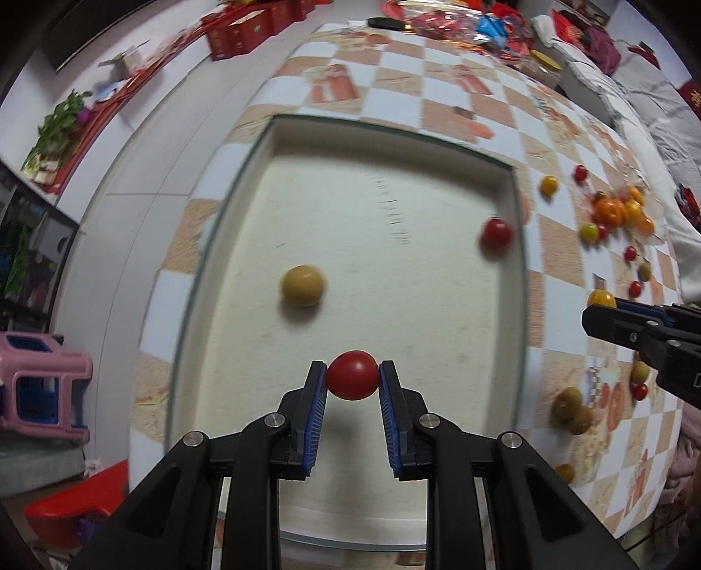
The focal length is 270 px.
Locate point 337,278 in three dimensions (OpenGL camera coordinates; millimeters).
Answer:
(-10, 14, -179)

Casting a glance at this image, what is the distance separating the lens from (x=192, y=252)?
179 mm

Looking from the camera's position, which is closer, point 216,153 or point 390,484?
point 390,484

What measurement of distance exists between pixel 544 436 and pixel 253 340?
24.0cm

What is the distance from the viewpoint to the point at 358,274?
0.180m

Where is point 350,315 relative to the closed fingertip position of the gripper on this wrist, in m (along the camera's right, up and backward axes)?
(-0.002, 0.024, -0.043)

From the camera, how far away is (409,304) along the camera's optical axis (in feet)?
0.581

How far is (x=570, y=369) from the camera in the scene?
0.174 m

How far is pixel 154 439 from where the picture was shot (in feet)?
0.469

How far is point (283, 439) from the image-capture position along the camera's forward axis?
0.227 ft

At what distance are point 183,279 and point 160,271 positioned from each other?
0.091 ft

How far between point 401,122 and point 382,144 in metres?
0.066

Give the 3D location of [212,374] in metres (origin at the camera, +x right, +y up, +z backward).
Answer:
(-0.095, -0.051, -0.160)

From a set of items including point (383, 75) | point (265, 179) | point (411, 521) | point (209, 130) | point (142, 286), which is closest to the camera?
point (411, 521)

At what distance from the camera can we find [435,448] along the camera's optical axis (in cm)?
6.2

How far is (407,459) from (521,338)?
13.2 cm

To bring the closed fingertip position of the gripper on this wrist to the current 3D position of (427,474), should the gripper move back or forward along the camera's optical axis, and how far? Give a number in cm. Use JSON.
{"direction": "back", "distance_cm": 7.0}

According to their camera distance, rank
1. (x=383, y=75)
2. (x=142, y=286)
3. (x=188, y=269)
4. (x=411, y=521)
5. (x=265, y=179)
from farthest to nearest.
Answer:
(x=142, y=286), (x=383, y=75), (x=265, y=179), (x=188, y=269), (x=411, y=521)

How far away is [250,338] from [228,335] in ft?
0.053

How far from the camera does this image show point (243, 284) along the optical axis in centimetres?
17.6

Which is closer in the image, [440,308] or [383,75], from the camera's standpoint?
[440,308]

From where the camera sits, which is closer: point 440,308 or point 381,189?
point 440,308

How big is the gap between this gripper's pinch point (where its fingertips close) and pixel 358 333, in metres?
0.042

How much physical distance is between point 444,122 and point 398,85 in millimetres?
83

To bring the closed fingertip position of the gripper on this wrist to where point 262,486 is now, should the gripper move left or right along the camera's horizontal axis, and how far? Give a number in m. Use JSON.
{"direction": "left", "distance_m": 0.020}

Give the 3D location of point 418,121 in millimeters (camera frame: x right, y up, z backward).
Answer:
(68, 185, -232)

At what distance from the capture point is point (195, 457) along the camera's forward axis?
0.053 meters
